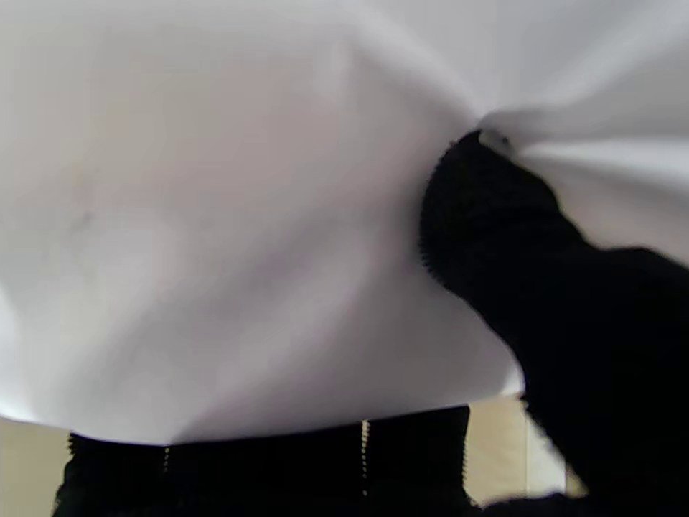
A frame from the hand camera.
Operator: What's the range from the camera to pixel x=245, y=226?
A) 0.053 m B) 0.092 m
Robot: B) 0.092 m
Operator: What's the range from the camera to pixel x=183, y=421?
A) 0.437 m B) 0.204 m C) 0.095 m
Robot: C) 0.095 m
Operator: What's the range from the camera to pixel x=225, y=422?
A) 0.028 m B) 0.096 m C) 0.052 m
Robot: B) 0.096 m
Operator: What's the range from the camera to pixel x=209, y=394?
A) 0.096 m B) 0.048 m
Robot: A) 0.096 m
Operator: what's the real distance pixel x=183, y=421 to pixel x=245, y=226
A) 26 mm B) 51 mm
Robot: B) 51 mm
